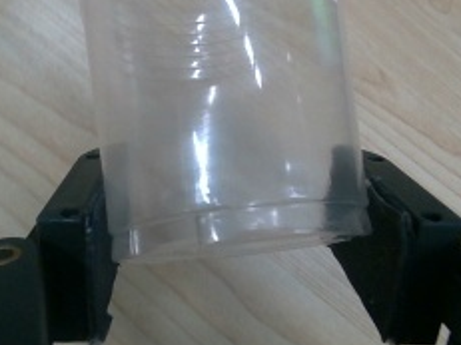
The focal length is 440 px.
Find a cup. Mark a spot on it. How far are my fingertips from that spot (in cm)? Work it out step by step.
Where the fingertips would meet: at (219, 184), depth ≈ 11.2 cm
Cup: at (230, 154), depth ≈ 7.3 cm
Forward = object depth - fingertip depth = 7.3 - 11.2 = -3.9 cm
Right of the fingertips ≈ -0.1 cm
Down from the fingertips ≈ -0.7 cm
Straight-line distance = √(forward² + right² + down²) = √((-3.9)² + (-0.1)² + (-0.7)²) = 4.0 cm
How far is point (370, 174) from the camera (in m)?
0.088
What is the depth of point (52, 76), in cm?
14.8
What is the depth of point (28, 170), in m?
0.140
